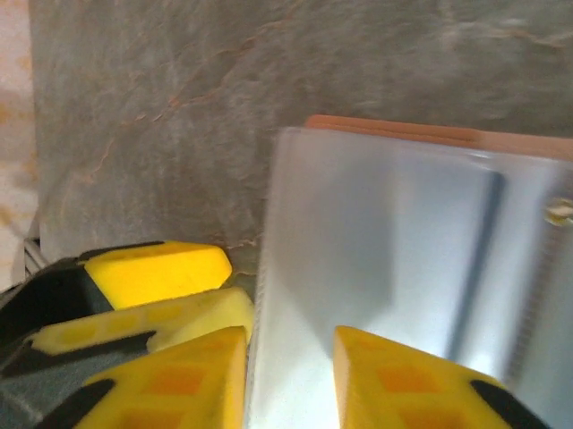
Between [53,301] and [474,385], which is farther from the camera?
[53,301]

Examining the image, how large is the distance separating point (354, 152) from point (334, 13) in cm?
5.0

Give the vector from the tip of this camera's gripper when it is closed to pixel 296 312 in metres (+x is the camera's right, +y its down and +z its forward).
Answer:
(0.002, 0.005, 0.045)

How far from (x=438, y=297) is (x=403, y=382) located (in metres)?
0.037

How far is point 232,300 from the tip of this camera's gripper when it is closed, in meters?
0.031

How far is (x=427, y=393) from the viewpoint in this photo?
61 millimetres

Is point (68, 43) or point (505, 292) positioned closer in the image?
point (505, 292)

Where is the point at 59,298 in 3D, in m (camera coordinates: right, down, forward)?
(-0.103, 0.039, 0.154)

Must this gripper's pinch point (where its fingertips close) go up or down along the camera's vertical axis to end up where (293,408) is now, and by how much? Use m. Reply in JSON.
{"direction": "down", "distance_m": 0.047}

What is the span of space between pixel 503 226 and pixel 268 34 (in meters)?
0.115

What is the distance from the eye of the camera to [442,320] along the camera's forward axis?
9.5 centimetres

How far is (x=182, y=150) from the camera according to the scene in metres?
0.196

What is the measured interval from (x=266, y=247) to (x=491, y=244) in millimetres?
91

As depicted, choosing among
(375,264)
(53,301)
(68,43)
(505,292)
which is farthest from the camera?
(68,43)

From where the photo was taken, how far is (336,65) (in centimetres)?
12.2

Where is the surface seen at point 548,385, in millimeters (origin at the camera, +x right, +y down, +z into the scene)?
(63, 43, 85)

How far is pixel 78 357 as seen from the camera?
88 mm

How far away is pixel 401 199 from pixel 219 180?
10.0 cm

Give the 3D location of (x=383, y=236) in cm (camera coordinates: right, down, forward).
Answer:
(2.8, 0.8, 10.6)

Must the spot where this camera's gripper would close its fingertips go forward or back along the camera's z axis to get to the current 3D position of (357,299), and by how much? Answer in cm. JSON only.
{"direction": "forward", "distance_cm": 2.2}

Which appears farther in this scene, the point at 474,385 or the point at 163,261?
the point at 163,261

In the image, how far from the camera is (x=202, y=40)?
175mm

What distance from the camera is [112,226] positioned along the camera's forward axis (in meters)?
0.277

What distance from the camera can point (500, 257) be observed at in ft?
0.274

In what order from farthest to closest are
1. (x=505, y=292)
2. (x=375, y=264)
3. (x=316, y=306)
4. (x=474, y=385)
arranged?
(x=316, y=306)
(x=375, y=264)
(x=505, y=292)
(x=474, y=385)

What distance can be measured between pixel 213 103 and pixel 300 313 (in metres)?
0.108

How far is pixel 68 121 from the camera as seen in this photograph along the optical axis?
0.333 metres
